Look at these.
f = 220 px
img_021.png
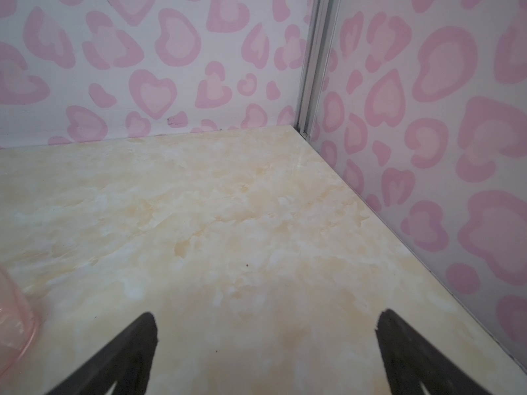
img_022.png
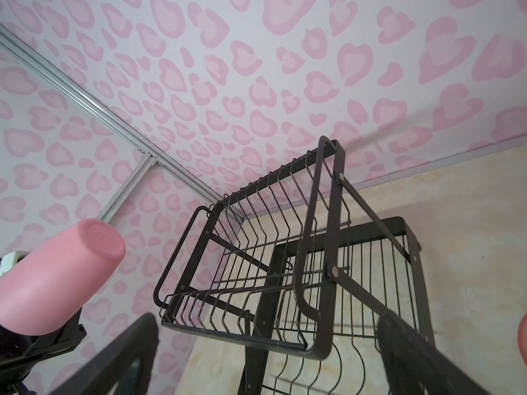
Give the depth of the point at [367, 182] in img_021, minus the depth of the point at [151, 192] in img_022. -14.5 inches
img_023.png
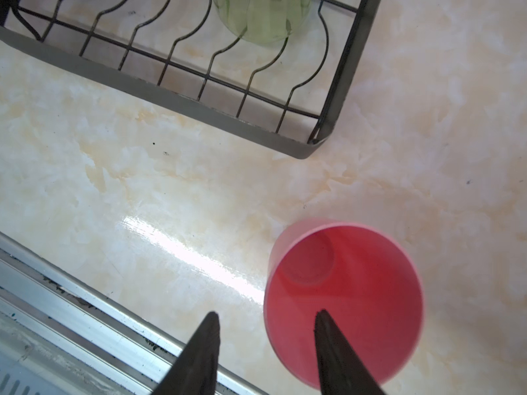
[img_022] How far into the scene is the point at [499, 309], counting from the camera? around 10.2 inches
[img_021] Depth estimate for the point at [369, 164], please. around 14.5 inches
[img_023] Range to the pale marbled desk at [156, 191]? around 8.4 inches
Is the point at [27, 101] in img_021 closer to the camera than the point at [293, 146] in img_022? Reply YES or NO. YES
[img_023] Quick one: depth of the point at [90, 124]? around 8.4 inches
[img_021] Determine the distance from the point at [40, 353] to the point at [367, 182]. around 16.7 inches
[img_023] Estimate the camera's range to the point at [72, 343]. around 8.4 inches
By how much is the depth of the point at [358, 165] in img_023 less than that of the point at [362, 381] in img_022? 3.8 inches
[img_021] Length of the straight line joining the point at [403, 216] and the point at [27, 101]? around 23.0 inches
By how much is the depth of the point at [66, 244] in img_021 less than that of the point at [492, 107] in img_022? 4.8 inches
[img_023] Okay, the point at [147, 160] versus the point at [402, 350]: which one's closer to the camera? the point at [402, 350]
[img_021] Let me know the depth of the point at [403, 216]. around 12.8 inches
